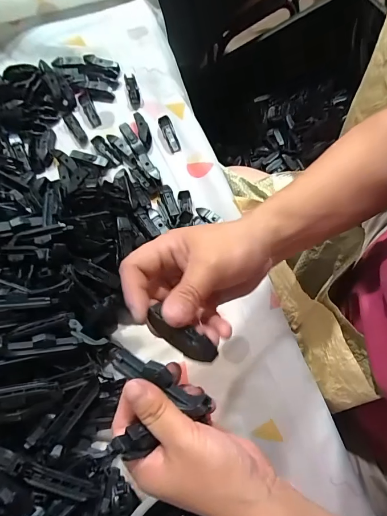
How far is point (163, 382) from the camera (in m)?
0.22
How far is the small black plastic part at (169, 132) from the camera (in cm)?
46.2
